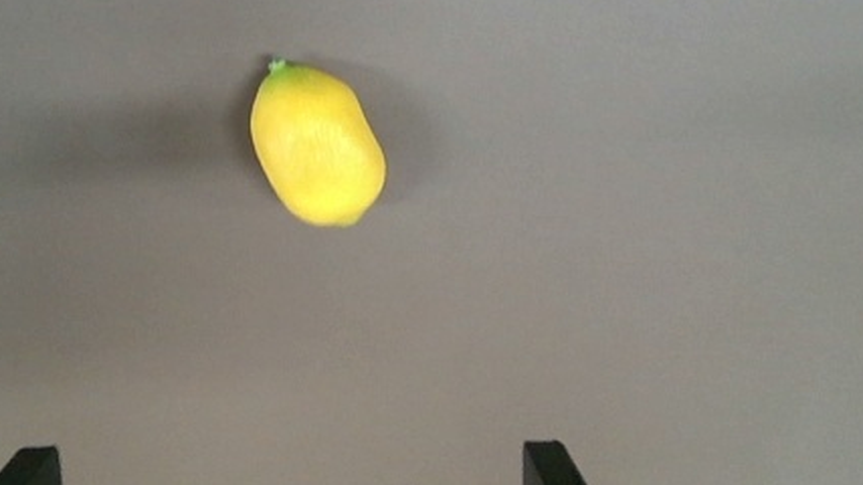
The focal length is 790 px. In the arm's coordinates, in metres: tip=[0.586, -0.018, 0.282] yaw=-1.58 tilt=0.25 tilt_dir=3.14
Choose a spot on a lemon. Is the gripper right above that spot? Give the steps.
Lemon: pixel (322, 156)
Spot straight below the gripper: (316, 122)
Gap right in the picture ≈ 0.003 m
Gap up in the picture ≈ -0.016 m
Picture right, in the arm's axes = (cos(yaw), sin(yaw)) = (cos(-1.58), sin(-1.58)) = (-0.009, -1.000)
Picture up, in the arm's axes = (-sin(yaw), cos(yaw)) = (1.000, -0.009)
Move = gap right * picture right + gap up * picture up = 0.003 * (-0.009, -1.000) + (-0.016) * (1.000, -0.009) = (-0.016, -0.003) m
New position = tip + move = (0.586, -0.018) + (-0.016, -0.003) = (0.570, -0.021) m
Distance to move = sqrt((-0.016)^2 + (-0.003)^2) = 0.016 m
Lined up (within 0.02 m)? 0.016 < 0.02, so yes
